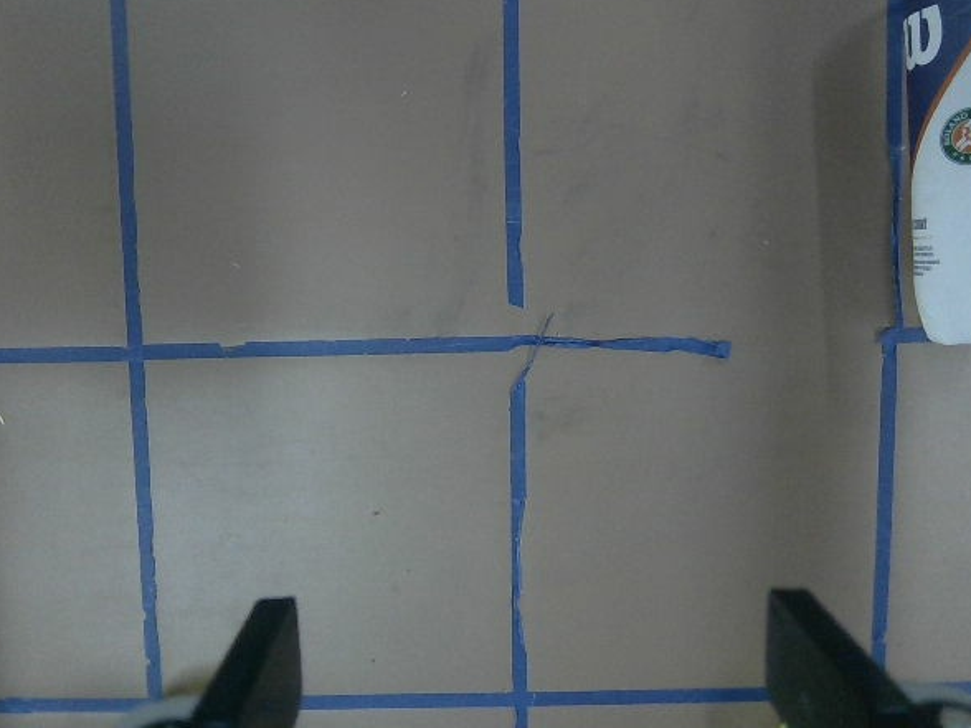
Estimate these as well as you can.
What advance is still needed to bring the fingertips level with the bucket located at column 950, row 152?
28.0 centimeters ahead.
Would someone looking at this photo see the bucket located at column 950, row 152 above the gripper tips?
Yes.
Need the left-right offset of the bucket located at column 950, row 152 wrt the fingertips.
I'd say 25.1 centimeters right.
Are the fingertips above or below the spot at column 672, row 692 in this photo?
In the photo, the fingertips are above the spot at column 672, row 692.
